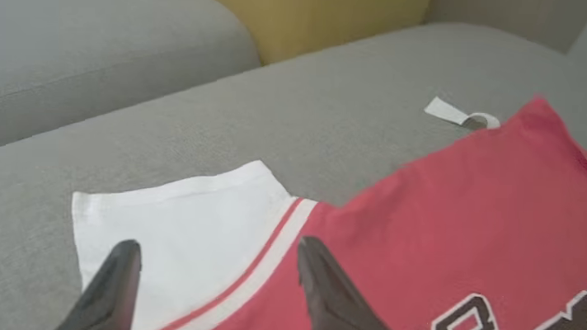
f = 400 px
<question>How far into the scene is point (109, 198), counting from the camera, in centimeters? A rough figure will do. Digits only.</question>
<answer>25</answer>
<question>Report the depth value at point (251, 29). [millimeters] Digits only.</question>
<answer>687</answer>
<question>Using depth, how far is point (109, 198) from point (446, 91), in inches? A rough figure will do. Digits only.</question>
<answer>14</answer>
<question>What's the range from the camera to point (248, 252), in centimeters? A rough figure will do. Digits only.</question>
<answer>23</answer>
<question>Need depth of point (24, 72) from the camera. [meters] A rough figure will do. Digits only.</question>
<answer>0.42</answer>
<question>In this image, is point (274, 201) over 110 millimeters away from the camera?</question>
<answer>yes</answer>
